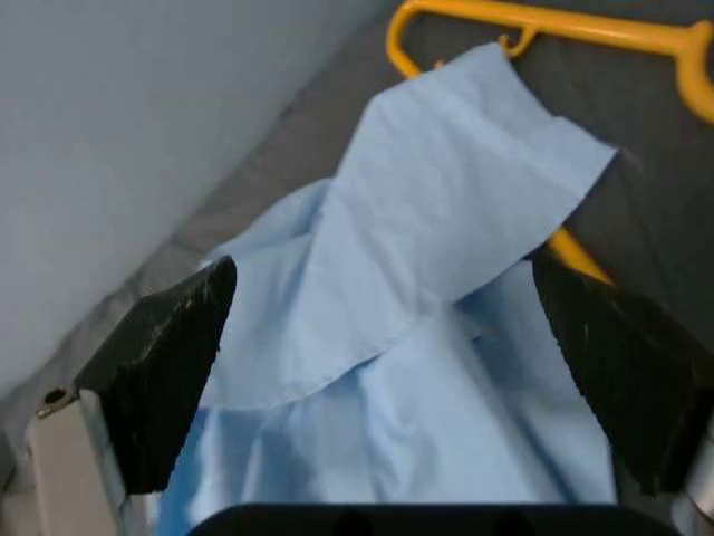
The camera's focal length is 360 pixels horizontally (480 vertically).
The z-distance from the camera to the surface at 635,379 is 0.08 m.
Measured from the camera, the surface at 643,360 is 0.08 m away.
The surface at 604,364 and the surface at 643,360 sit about 0.01 m from each other.
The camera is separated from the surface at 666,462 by 0.08 m.
